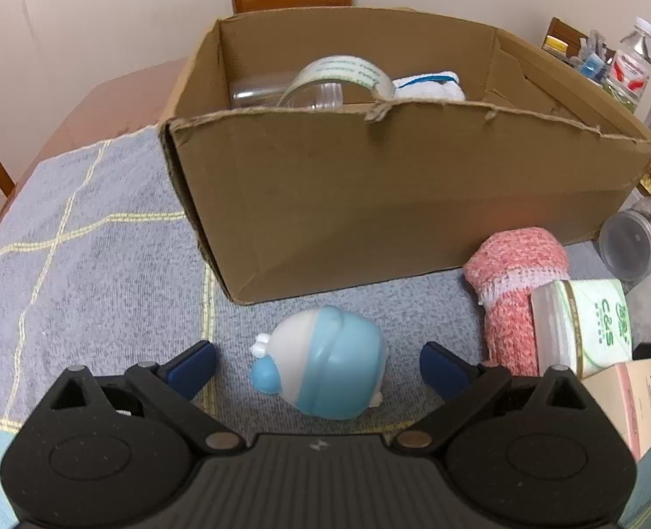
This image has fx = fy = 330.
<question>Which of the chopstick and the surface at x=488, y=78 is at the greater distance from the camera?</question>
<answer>This image doesn't seem to have a chopstick in it.</answer>
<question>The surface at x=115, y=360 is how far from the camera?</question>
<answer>141 mm.</answer>
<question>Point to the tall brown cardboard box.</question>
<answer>x=409, y=201</answer>
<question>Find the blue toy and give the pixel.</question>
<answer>x=322, y=362</answer>
